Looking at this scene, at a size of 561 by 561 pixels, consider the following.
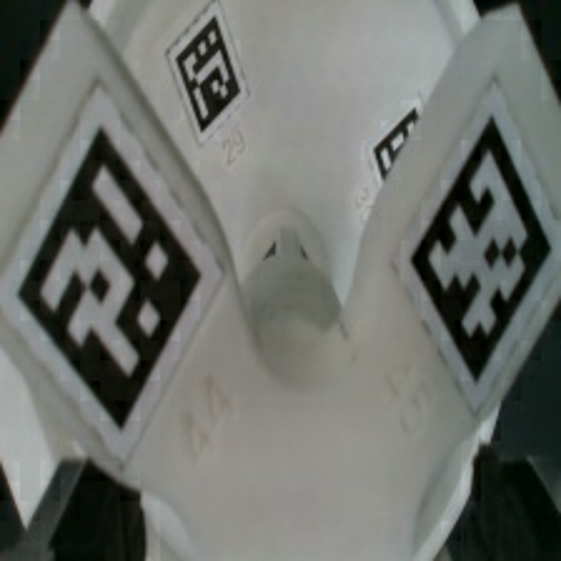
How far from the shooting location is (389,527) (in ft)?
0.244

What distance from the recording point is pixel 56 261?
0.205ft

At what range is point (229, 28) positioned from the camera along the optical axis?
0.552ft

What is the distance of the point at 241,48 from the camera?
17.0 centimetres

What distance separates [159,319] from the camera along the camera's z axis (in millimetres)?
64

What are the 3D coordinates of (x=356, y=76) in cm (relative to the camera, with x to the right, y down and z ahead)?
(3.1, -4.9, 17.1)

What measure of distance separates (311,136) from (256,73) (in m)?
0.028

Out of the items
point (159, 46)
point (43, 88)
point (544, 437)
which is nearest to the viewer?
point (43, 88)

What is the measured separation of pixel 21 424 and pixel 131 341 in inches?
5.33

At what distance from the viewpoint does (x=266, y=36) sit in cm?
16.9

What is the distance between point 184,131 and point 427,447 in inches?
5.28

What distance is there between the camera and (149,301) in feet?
0.210

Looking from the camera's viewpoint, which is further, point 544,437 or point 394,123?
point 544,437

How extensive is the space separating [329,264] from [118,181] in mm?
129

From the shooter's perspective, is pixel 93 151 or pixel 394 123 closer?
pixel 93 151

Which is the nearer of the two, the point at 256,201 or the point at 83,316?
the point at 83,316

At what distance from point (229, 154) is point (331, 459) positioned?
11.8 cm

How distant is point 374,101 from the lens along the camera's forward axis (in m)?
0.173

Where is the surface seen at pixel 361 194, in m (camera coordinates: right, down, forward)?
(0.035, -0.021, 0.179)

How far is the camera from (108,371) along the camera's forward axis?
0.212ft

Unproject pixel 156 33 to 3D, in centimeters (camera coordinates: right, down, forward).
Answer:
(-5.3, -5.7, 16.5)

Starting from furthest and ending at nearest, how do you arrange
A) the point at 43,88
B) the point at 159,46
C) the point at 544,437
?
the point at 544,437 > the point at 159,46 > the point at 43,88

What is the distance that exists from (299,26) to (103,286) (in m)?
0.126
